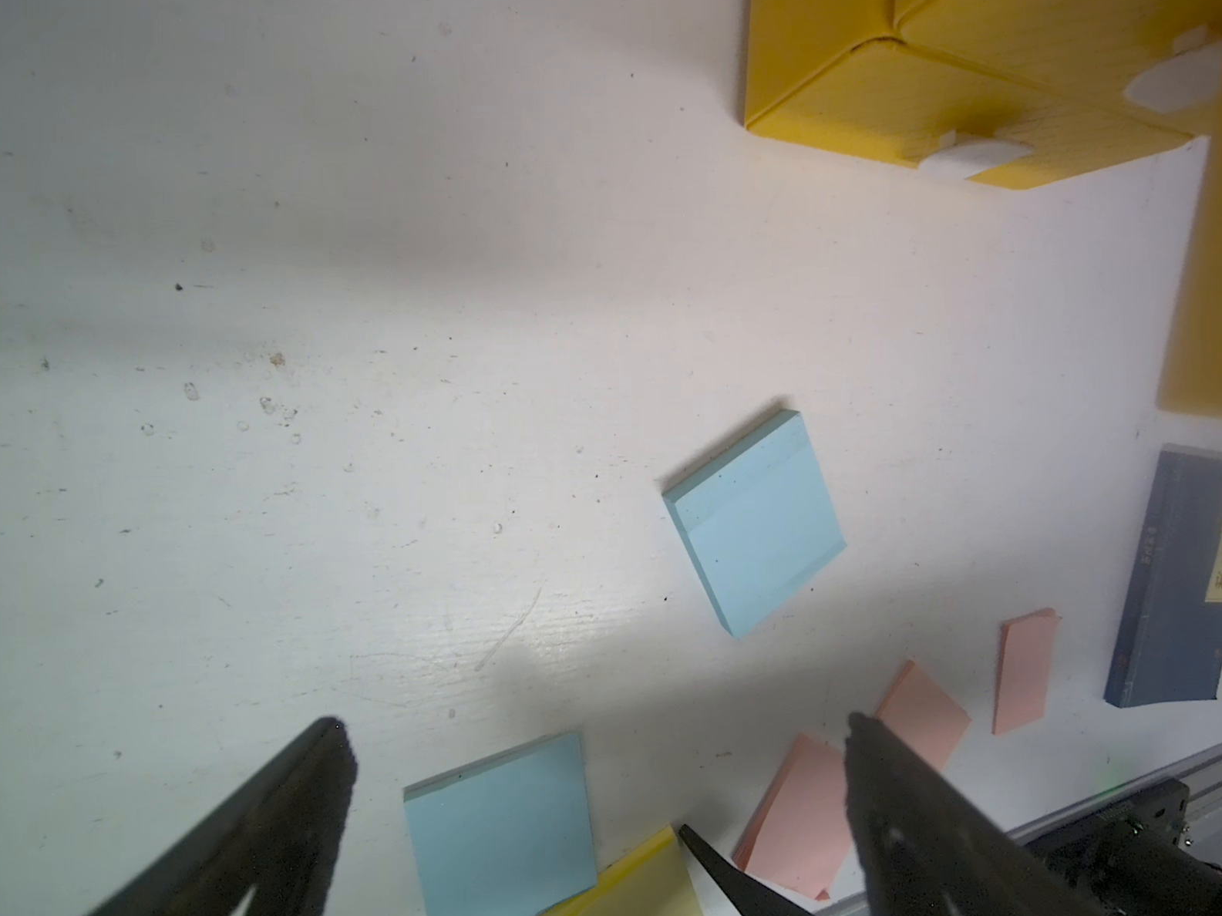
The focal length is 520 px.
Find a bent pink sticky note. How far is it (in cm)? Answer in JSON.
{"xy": [1028, 635], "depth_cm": 35.5}
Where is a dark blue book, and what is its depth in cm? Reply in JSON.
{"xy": [1192, 542], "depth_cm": 40.0}
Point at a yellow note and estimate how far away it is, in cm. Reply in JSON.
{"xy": [642, 889], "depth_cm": 26.8}
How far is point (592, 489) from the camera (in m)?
0.23
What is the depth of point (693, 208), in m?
0.23
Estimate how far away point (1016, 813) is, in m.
0.38
